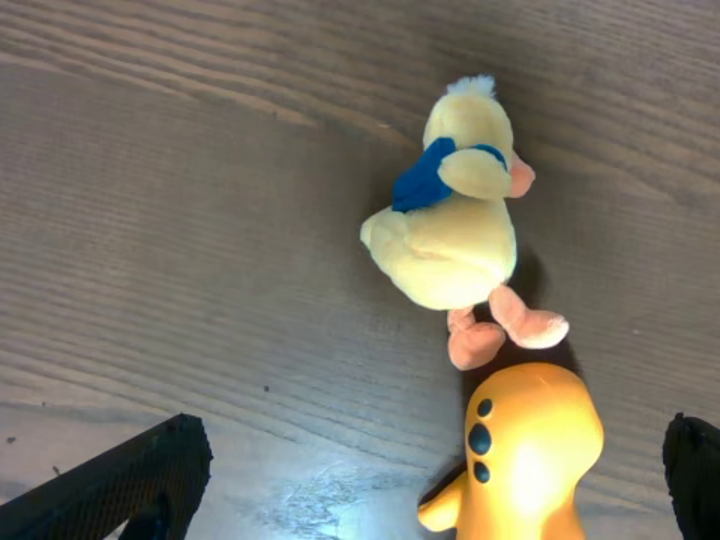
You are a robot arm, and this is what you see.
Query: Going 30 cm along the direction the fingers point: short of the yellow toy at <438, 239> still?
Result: No
